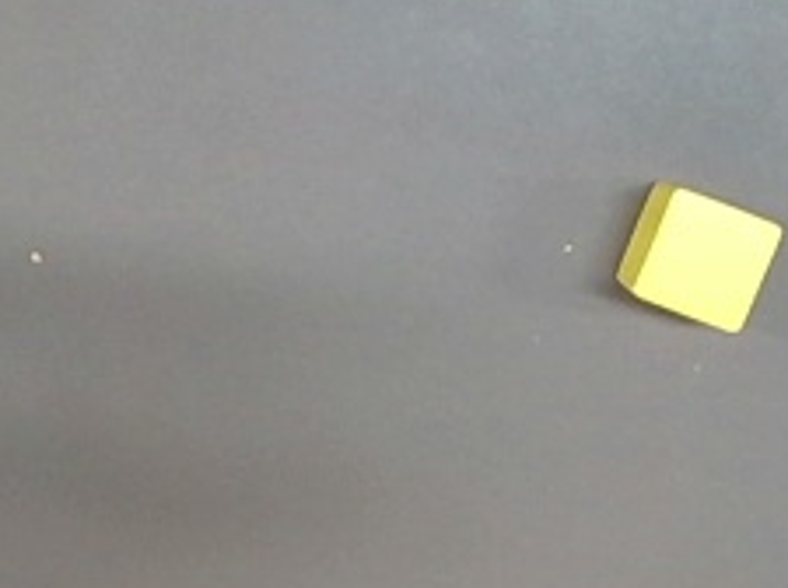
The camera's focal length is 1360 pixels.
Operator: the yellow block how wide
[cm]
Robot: 5.7 centimetres
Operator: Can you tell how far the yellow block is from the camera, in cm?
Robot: 57.6 centimetres
